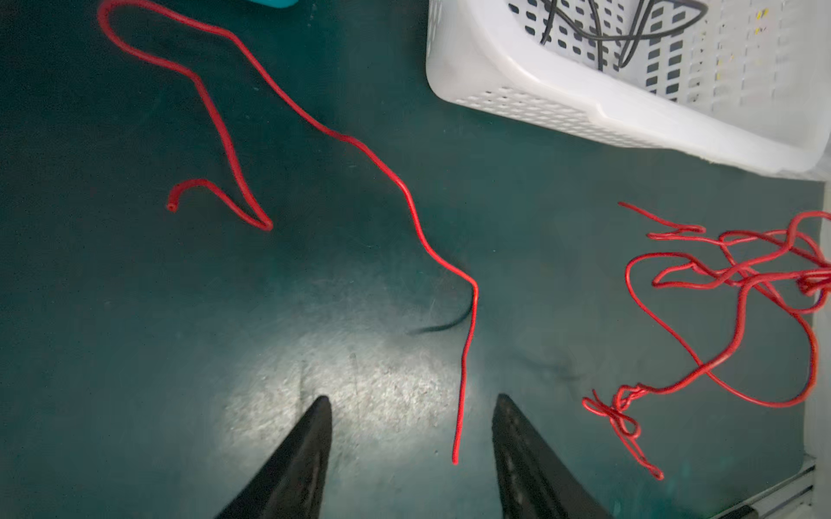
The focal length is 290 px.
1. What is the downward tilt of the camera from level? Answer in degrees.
Around 67°.
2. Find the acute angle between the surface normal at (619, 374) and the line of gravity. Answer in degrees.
Around 0°.
